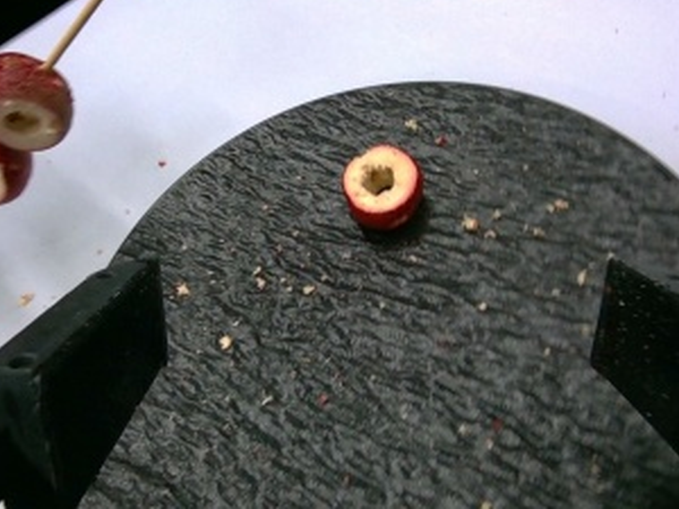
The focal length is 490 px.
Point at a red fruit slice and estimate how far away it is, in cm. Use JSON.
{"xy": [19, 93], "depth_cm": 15.4}
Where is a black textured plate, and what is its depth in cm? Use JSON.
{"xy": [379, 381], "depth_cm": 15.3}
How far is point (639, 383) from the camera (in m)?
0.087
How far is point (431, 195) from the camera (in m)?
0.184
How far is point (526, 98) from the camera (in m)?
0.184
